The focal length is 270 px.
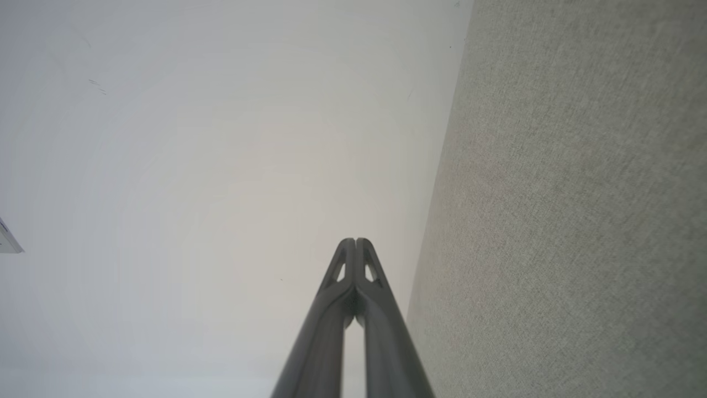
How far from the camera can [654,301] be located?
4.19 inches

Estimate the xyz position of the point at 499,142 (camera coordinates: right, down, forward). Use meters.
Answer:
(0.118, -0.045, 0.219)

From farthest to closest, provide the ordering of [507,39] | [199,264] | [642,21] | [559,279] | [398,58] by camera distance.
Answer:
[199,264], [398,58], [507,39], [559,279], [642,21]

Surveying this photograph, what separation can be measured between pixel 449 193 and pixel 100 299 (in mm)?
821

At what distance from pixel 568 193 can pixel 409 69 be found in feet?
1.324

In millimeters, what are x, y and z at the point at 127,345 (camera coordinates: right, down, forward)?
(-602, 390, 701)

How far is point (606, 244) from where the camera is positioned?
0.421 feet

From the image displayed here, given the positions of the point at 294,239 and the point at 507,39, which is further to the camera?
the point at 294,239

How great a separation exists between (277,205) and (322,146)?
15.9 cm

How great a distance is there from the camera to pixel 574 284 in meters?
0.146

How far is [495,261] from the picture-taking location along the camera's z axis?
222mm

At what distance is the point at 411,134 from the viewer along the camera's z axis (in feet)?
1.724

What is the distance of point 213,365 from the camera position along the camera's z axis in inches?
30.42

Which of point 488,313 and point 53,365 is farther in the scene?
point 53,365

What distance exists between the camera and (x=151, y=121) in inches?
18.52

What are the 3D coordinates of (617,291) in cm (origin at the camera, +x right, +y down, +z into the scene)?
(12.3, 4.3, 12.3)

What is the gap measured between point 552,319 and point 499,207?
0.281 feet

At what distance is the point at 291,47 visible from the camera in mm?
452

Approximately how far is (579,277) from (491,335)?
4.38 inches

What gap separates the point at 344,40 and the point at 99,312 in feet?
2.764

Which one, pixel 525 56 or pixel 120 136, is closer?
pixel 525 56

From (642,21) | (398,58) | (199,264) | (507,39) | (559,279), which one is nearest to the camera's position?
(642,21)

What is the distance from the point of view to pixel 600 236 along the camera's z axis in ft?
0.431
